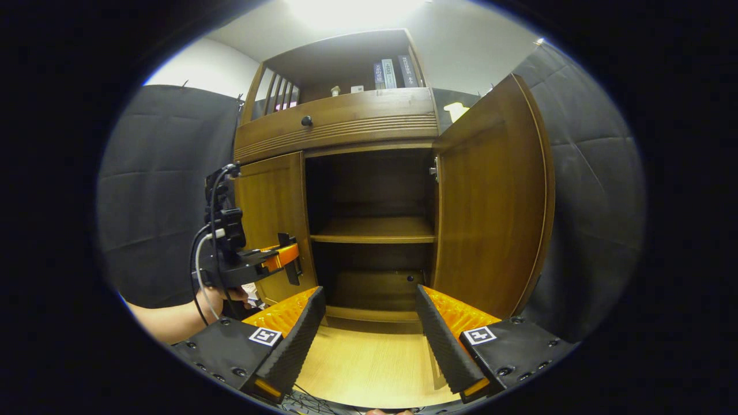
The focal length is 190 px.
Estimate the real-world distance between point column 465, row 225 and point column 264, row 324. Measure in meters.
about 0.239 meters
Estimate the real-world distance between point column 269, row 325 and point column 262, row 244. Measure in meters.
about 0.452 meters
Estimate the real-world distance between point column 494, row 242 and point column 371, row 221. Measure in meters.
about 0.465 meters
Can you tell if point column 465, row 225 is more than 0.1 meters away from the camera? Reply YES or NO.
YES
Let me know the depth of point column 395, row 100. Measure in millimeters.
about 336 millimeters
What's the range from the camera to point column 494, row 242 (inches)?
about 5.5 inches
